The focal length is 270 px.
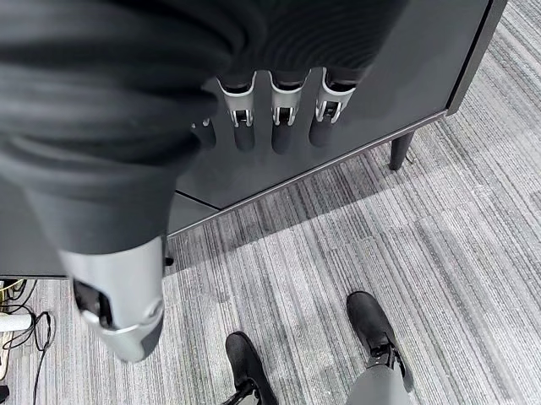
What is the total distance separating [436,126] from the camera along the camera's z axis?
24.82 inches

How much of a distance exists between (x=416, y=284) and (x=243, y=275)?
0.40m

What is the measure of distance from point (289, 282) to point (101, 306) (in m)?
0.61

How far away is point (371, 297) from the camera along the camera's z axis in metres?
0.57

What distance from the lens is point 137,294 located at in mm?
69

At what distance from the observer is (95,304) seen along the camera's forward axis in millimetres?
65

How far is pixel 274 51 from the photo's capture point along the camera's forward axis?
66mm

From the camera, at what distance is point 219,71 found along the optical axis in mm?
66

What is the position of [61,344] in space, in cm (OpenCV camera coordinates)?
(-65.0, 43.3, 88.4)

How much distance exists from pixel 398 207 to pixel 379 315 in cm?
24.3

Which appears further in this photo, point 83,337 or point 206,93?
point 83,337

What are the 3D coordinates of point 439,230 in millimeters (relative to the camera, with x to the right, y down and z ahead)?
(390, 35, 573)

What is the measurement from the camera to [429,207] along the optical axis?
590 millimetres

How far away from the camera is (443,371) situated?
1.672 feet

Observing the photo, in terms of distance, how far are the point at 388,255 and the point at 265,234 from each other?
294mm

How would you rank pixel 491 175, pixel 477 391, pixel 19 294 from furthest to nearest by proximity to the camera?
pixel 19 294 → pixel 491 175 → pixel 477 391

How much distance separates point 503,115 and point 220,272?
2.497 feet

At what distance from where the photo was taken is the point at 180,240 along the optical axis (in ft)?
2.66

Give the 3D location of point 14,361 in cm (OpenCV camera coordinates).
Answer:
(-88.0, 53.5, 95.5)

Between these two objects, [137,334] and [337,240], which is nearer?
[137,334]

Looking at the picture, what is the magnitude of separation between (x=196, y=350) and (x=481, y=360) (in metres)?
0.62

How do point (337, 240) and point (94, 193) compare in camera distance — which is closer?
point (94, 193)

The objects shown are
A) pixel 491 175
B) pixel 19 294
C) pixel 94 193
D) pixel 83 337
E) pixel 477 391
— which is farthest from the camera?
pixel 19 294
